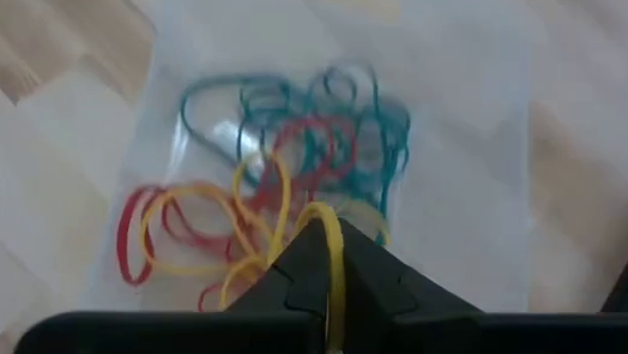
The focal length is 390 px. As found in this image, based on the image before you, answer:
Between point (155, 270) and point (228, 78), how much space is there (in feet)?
0.340

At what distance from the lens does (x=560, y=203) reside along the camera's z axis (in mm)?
237

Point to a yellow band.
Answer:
(337,269)

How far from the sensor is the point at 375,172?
0.699 feet

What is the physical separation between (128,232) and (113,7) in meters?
0.120

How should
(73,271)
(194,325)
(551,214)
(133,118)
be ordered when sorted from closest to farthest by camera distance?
(194,325) → (73,271) → (133,118) → (551,214)

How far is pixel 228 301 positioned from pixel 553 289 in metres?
0.176

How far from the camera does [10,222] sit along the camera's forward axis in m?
0.166

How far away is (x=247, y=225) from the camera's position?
7.48 inches

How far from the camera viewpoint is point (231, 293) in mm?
181

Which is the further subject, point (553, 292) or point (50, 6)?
point (553, 292)

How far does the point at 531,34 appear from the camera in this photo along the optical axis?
26.3cm

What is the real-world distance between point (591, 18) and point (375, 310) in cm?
31.0

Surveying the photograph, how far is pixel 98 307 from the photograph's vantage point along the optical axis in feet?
0.549

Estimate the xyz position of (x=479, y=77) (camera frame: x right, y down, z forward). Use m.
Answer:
(0.102, -0.061, 0.245)

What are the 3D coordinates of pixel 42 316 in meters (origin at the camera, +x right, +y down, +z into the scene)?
(-0.117, 0.060, 0.162)

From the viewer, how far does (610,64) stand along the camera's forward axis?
0.895 ft

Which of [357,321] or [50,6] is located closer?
[357,321]
